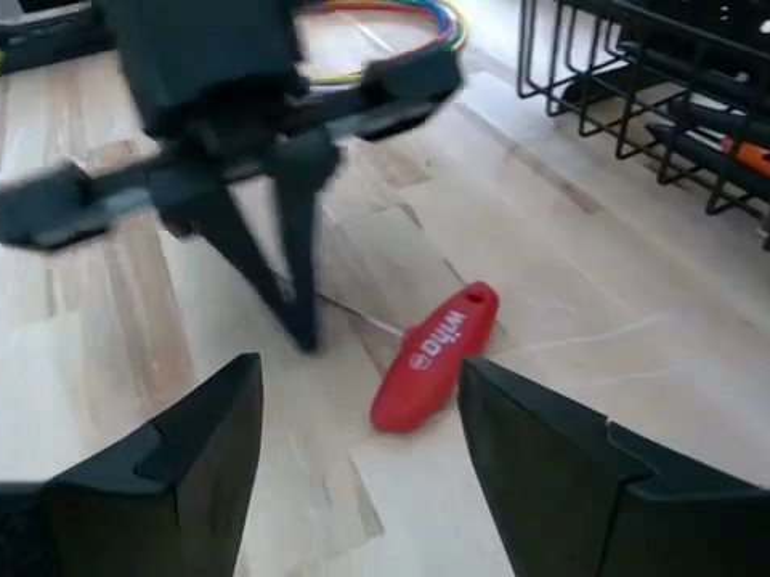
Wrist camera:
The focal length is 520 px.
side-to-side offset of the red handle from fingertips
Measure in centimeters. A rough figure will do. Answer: Right by 3 centimeters
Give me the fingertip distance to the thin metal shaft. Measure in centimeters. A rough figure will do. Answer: 12 centimeters
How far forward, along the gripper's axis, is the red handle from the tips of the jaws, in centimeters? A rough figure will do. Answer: 8 centimeters
